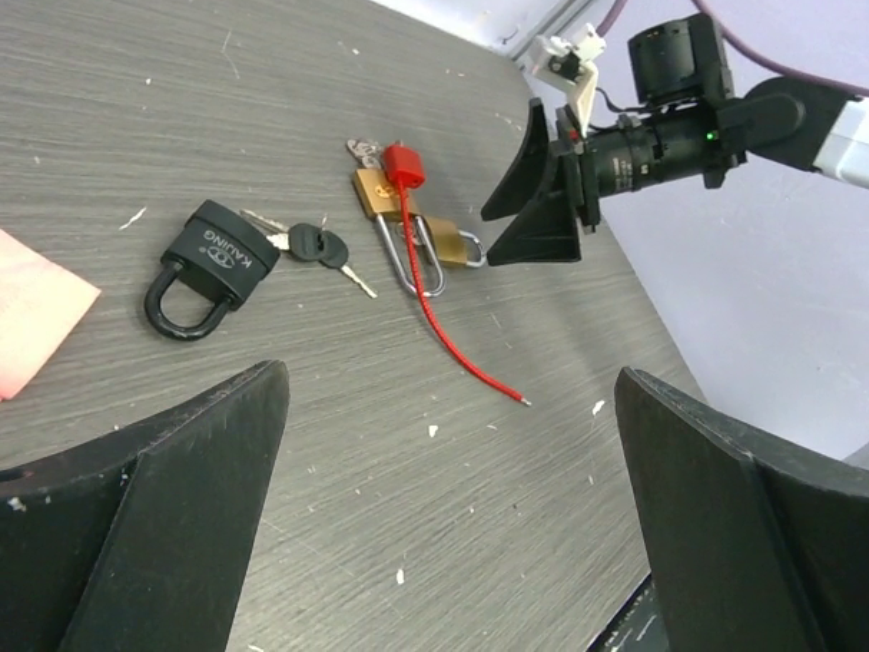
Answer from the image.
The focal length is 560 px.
### You're trying to reach the lock at (x=221, y=257). Move left or right? Reply in plain English.
I'm going with left.

### Along the gripper's pointing direction, would the lock at (x=221, y=257) lie beyond a 240 millimeters advance? Return a boolean.
false

